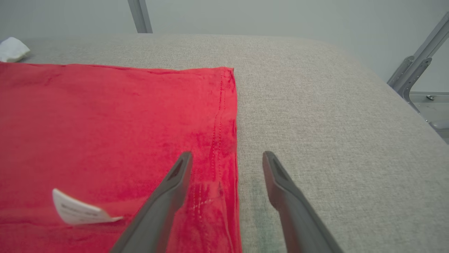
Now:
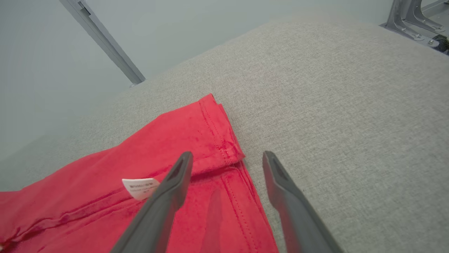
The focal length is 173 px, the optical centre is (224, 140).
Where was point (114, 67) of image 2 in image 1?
[127, 11]
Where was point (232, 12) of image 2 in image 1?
[262, 17]
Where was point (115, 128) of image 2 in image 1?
[112, 57]
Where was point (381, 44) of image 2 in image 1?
[383, 91]
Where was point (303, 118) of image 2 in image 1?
[304, 118]
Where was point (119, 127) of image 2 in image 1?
[117, 58]
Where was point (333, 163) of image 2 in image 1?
[321, 162]
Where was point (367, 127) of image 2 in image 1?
[356, 145]
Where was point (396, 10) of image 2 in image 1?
[391, 84]
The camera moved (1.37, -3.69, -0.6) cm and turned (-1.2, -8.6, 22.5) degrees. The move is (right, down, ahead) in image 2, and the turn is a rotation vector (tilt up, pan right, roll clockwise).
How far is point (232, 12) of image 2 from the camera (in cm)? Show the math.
Match in image 1: (262, 17)
Lens distortion: small
Without the rotation = (262, 17) rotated by (1.2, 8.6, -22.5) degrees = (237, -2)
Disparity in y = -2 − 12 = -14 px
Pixels from centre = -2 − 140 = -142 px
Depth = (focal length × move down − pixels from centre × move ahead) / disparity = (173 × (-3.69) − (-142) × (-0.6)) / (-14) = (-638.37 − 85.2) / (-14) = -723.57 / (-14) = 51.7 cm
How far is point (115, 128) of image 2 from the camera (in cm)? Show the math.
Match in image 1: (112, 57)
Lens distortion: small
Without the rotation = (112, 57) rotated by (1.2, 8.6, -22.5) degrees = (124, 101)
Disparity in y = 101 − 128 = -27 px
Pixels from centre = 101 − 140 = -39 px
Depth = (focal length × move down − pixels from centre × move ahead) / disparity = (173 × (-3.69) − (-39) × (-0.6)) / (-27) = (-638.37 − 23.4) / (-27) = -661.77 / (-27) = 24.5 cm
